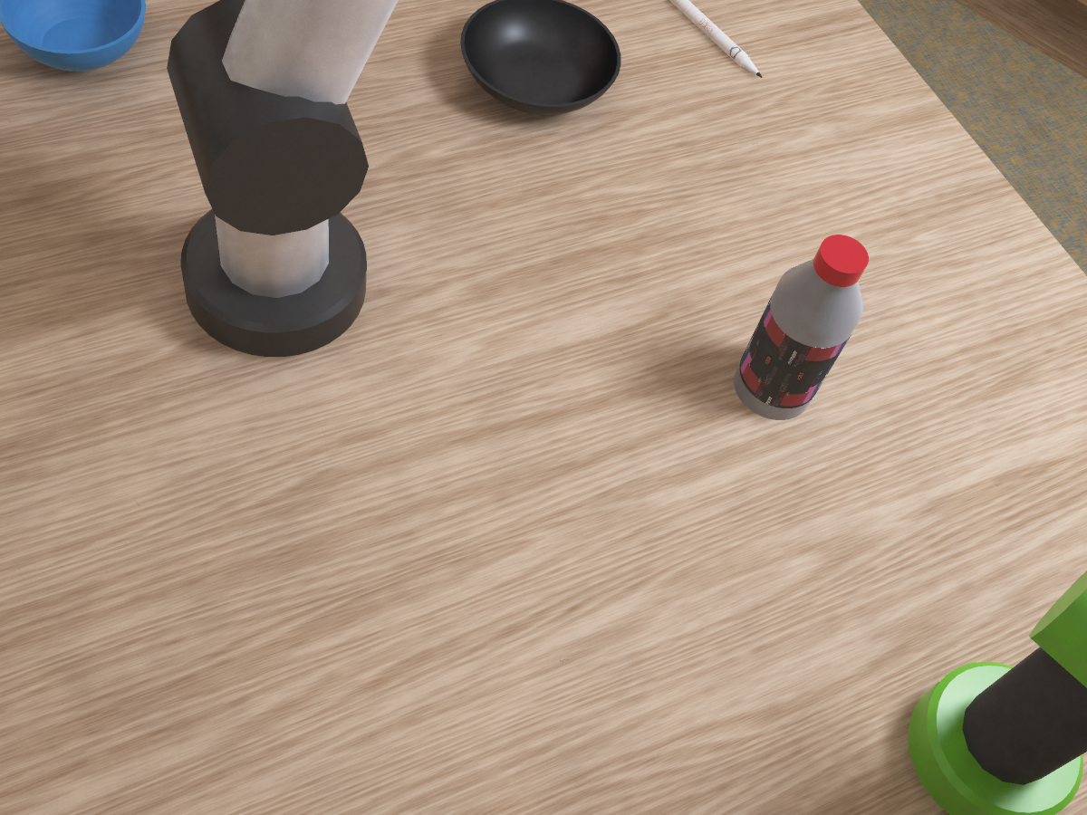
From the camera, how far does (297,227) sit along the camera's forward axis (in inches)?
28.12

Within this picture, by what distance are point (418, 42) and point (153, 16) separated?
207 millimetres

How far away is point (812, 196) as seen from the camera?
3.136ft

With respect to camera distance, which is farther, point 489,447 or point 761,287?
point 761,287

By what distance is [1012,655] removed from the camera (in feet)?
2.503

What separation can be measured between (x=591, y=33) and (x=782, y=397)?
363mm

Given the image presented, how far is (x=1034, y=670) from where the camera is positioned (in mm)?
625

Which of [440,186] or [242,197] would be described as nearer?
[242,197]

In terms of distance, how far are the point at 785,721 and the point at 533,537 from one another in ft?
0.609

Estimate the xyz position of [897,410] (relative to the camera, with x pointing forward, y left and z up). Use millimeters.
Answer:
(854, -247, -2)

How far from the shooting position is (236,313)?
0.775 meters

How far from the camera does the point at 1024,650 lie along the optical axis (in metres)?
0.766

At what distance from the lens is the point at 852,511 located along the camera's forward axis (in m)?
0.803

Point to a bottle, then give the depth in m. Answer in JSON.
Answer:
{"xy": [803, 330], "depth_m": 0.754}

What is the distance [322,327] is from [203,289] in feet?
0.258

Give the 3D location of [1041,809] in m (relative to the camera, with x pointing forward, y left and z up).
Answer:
(0.674, -0.275, -0.222)

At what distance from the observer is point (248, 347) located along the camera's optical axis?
2.592 ft
